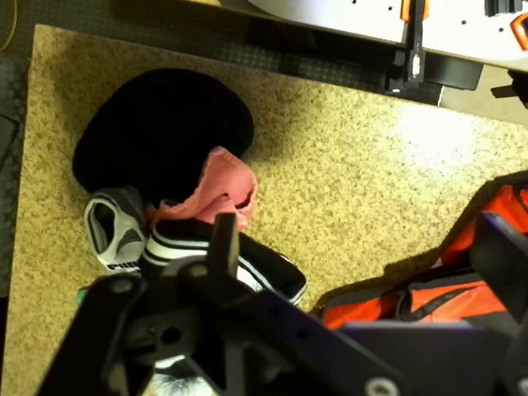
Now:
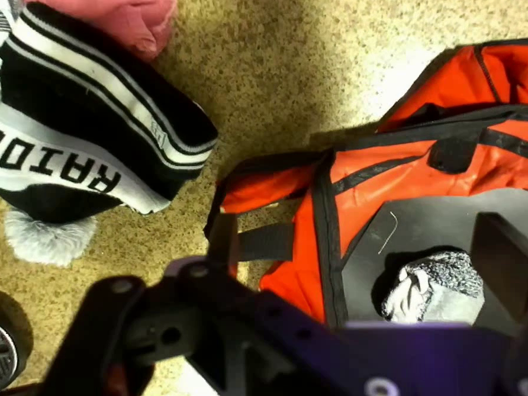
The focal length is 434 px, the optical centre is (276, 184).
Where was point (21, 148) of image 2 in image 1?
hidden
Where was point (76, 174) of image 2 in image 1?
hidden
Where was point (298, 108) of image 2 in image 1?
[368, 246]
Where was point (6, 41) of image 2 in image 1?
[141, 254]
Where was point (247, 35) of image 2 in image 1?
[316, 196]
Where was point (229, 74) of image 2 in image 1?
[306, 227]
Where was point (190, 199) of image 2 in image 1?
hidden
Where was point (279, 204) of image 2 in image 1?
hidden
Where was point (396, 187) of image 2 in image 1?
[467, 307]
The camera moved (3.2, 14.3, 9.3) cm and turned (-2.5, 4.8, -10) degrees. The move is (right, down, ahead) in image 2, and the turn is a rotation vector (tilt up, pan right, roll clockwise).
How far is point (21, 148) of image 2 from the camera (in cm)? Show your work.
Same point in image 1: hidden, so can't triangulate
Depth ≈ 36.6 cm
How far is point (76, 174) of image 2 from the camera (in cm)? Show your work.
Same point in image 1: hidden, so can't triangulate
Depth ≈ 37.3 cm
